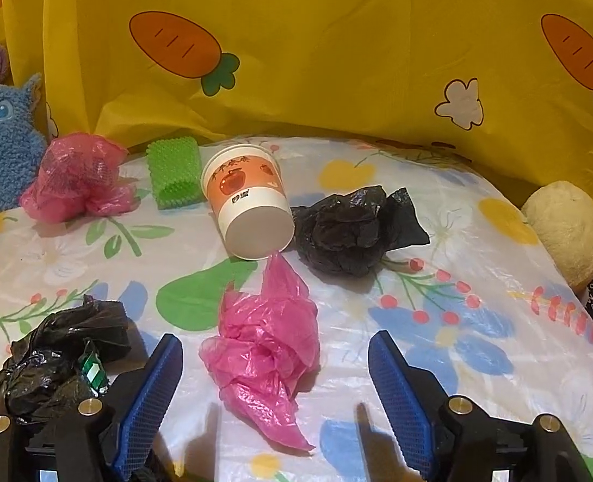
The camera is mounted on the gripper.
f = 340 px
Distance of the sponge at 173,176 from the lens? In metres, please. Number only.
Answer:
0.320
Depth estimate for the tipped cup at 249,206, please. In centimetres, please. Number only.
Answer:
23.3
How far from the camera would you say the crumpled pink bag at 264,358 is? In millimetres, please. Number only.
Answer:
142
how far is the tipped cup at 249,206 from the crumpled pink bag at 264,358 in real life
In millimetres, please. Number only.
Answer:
120
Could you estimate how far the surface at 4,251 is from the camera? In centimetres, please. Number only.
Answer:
26.3
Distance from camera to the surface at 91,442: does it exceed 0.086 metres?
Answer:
No
